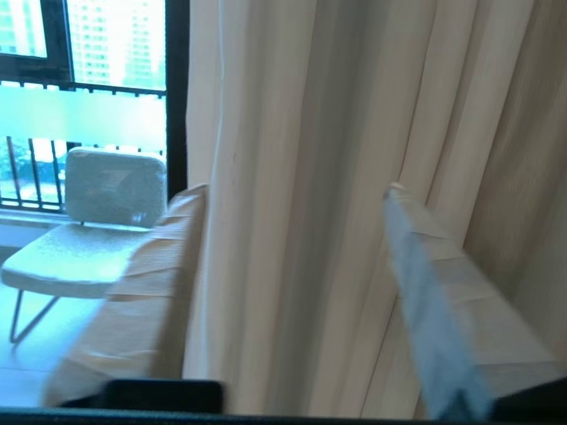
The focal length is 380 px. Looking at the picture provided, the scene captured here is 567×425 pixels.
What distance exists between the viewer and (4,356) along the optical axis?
61.32 inches

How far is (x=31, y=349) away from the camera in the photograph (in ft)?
5.28

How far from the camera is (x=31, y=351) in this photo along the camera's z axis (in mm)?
1598

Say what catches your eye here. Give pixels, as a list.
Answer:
- curtains (299, 117)

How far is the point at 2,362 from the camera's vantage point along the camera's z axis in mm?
1527

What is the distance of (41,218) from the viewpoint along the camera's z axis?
204.9cm

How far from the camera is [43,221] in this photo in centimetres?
204.0
